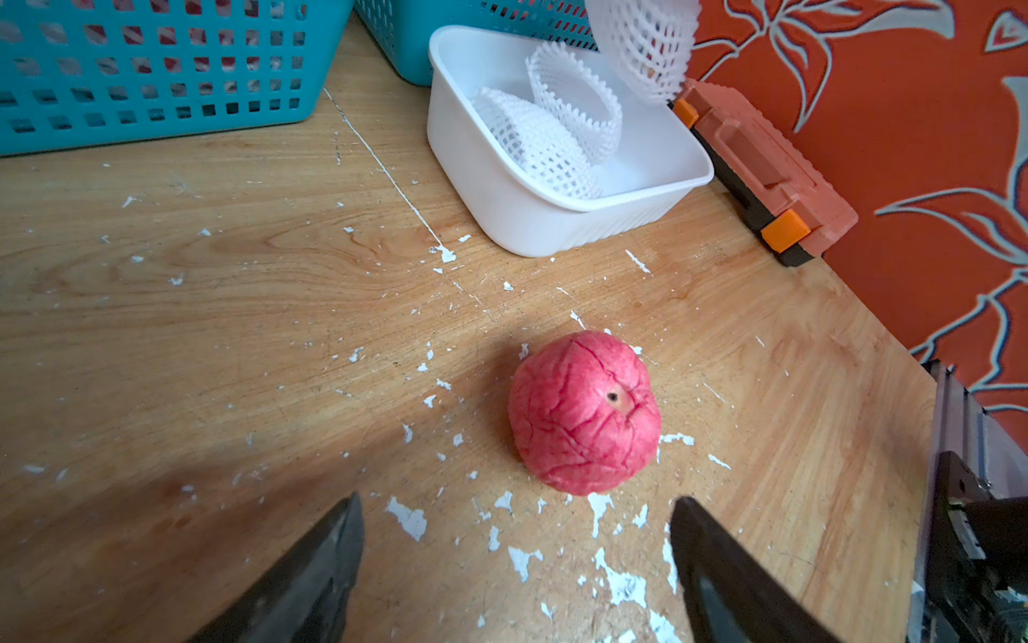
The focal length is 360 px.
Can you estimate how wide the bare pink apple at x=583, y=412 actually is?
Approximately 6.6 cm.
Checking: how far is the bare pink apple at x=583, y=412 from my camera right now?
Approximately 14.5 cm.
